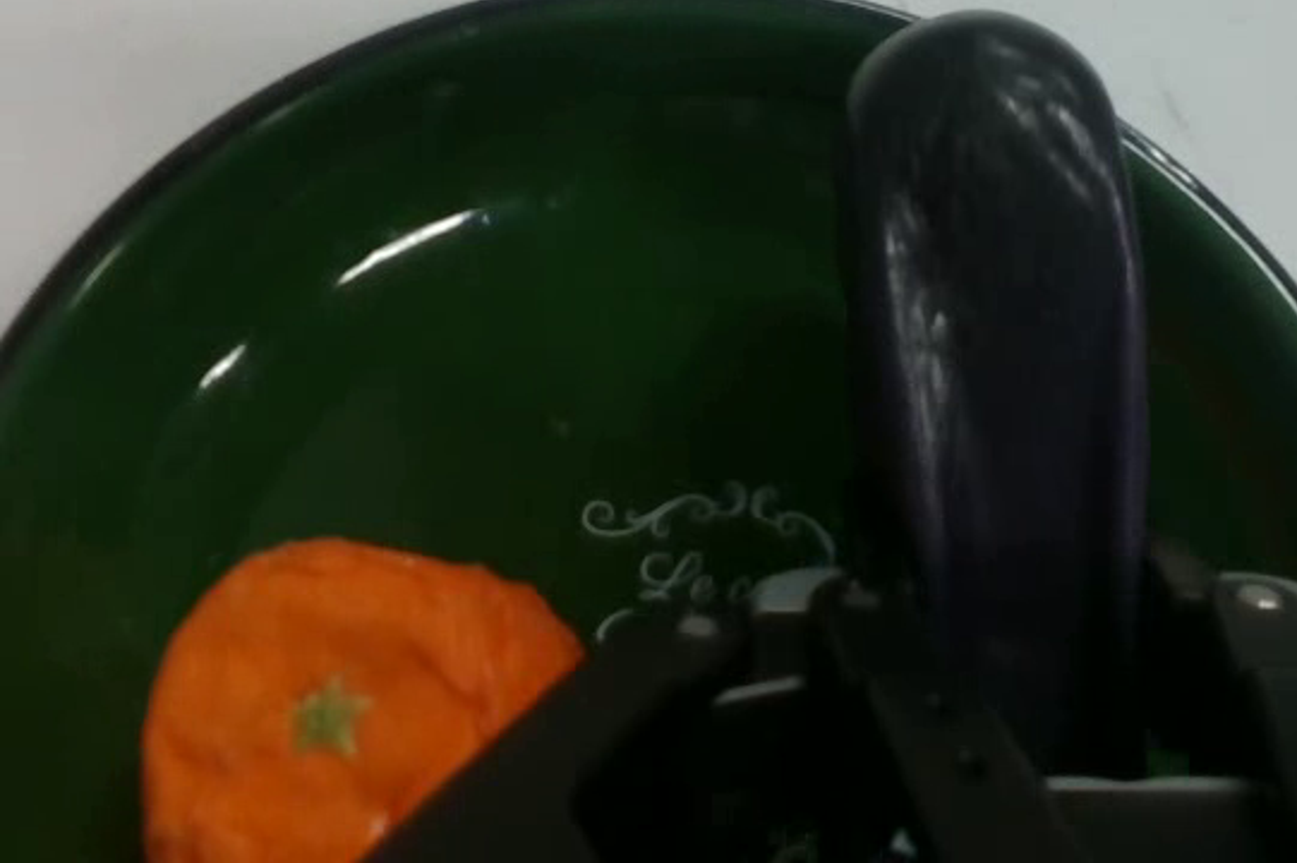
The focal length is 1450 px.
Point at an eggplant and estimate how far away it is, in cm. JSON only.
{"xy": [996, 363], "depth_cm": 15.6}
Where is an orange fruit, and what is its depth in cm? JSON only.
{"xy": [348, 696], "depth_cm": 18.5}
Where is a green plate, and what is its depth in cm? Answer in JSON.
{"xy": [363, 336], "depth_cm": 24.4}
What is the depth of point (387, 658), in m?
0.19
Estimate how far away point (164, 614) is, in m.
0.23
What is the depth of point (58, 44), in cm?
26.6
